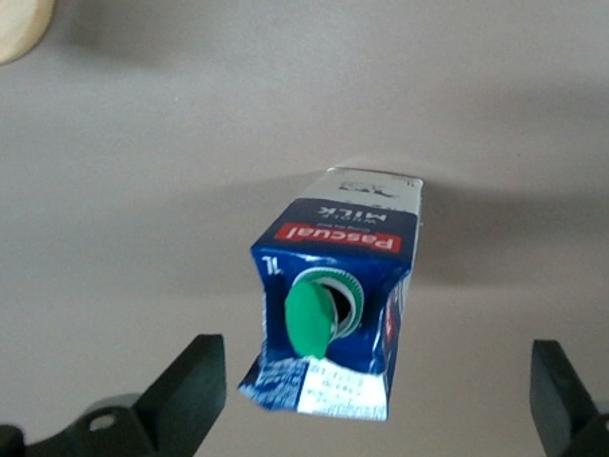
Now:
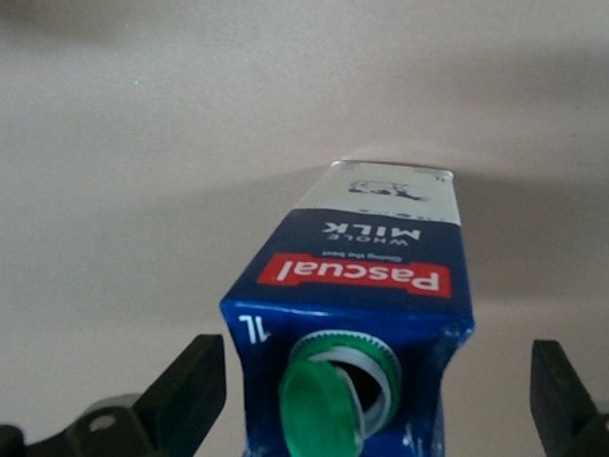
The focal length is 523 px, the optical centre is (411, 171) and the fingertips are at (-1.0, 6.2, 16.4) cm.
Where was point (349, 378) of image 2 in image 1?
[331, 294]
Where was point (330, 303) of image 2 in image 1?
[320, 251]
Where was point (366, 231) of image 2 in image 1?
[348, 214]
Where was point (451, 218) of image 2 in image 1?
[411, 209]
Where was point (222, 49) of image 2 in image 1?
[245, 76]
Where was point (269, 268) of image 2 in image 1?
[281, 230]
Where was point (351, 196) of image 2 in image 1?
[340, 192]
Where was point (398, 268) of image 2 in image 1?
[367, 235]
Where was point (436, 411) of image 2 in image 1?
[384, 322]
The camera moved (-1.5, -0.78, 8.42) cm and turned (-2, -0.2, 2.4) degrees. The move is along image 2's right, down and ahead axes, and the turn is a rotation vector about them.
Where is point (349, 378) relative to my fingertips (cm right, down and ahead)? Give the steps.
Same point in image 1: (331, 294)
Lens distortion: small
With the camera's turn undone = (331, 294) rotated by (2, 0.2, -2.4) degrees = (338, 278)
Parallax in y = 278 - 378 = -100 px
Pixels from centre = 278 - 171 = 107 px
Depth = (focal length * move down - pixels from centre * move ahead) / parallax = (523 * (-0.78) - 107 * 8.42) / (-100) = (-407.94 - 900.94) / (-100) = -1308.88 / (-100) = 13.1 cm
Right of the camera = (x - centre x) * depth / focal length = (349 - 411) * 13.1 / 523 = -1.6 cm
Down from the camera = (y - centre y) * depth / focal length = (378 - 171) * 13.1 / 523 = 5.2 cm
Offset = (right, down, depth) - fingertips = (-1.6, 5.2, 13.1) - (-1.0, 6.2, 16.4) = (-0.6, -1.0, -3.3) cm
Would the fingertips close on that exact spot? maybe
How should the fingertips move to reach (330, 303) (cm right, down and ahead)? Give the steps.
Same point in image 1: (320, 251)
Lens distortion: small
With the camera's turn undone = (320, 251) rotated by (2, 0.2, -2.4) degrees = (325, 236)
Parallax in y = 236 - 303 = -67 px
Pixels from centre = 236 - 171 = 65 px
Depth = (focal length * move down - pixels from centre * move ahead) / parallax = (523 * (-0.78) - 65 * 8.42) / (-67) = (-407.94 - 547.3) / (-67) = -955.24 / (-67) = 14.3 cm
Right of the camera = (x - centre x) * depth / focal length = (330 - 411) * 14.3 / 523 = -2.2 cm
Down from the camera = (y - centre y) * depth / focal length = (303 - 171) * 14.3 / 523 = 3.6 cm
Offset = (right, down, depth) - fingertips = (-2.2, 3.6, 14.3) - (-1.0, 6.2, 16.4) = (-1.2, -2.6, -2.1) cm
Would the fingertips close on that exact spot? no
